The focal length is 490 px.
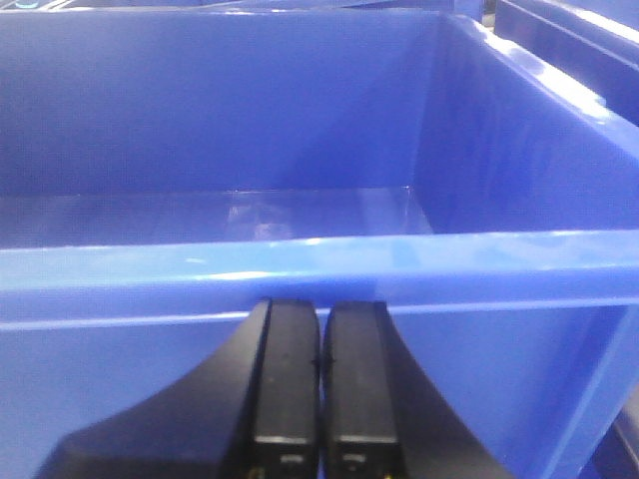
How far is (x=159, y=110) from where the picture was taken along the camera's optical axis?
1.390 ft

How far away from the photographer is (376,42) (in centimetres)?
40.4

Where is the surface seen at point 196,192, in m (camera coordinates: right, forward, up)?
(-0.107, 0.470, 0.024)

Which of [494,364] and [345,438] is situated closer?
[345,438]

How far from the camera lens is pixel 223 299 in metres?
0.120

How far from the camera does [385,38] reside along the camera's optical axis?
15.85 inches

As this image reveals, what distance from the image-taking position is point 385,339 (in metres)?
0.101

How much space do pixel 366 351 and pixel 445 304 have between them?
38 mm

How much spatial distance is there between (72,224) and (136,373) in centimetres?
33.5

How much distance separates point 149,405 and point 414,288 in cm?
6.9

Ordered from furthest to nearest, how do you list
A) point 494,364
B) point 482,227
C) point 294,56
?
point 294,56
point 482,227
point 494,364

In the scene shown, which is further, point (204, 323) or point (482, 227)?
point (482, 227)

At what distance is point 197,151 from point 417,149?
20.2cm

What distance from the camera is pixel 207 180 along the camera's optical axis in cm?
46.4

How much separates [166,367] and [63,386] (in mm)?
31

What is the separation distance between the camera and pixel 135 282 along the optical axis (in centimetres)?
11.6

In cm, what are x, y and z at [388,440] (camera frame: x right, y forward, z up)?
(1.2, 7.2, -3.2)

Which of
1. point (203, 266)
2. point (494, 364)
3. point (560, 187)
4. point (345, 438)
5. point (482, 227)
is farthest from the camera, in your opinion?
point (482, 227)

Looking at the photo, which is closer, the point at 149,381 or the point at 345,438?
the point at 345,438

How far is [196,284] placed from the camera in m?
0.117

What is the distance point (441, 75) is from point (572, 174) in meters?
0.202

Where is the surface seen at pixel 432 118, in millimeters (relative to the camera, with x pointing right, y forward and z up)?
(103, 410, 83)

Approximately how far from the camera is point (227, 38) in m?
0.395
